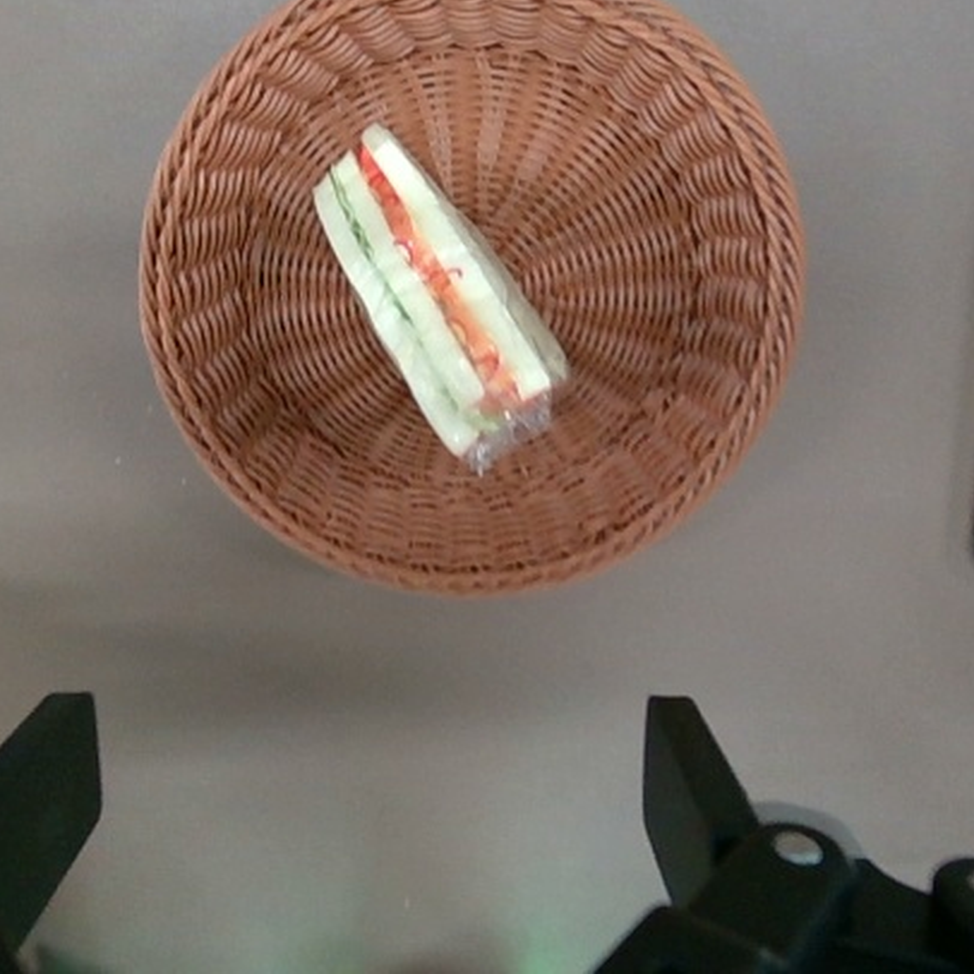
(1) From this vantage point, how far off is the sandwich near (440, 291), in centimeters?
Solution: That's 36.5 cm.
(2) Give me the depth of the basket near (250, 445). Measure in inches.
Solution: 17.7 in or so.
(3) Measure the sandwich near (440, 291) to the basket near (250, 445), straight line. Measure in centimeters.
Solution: Straight line: 14.1 cm.
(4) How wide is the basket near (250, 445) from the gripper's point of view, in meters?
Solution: The basket near (250, 445): about 0.291 m.
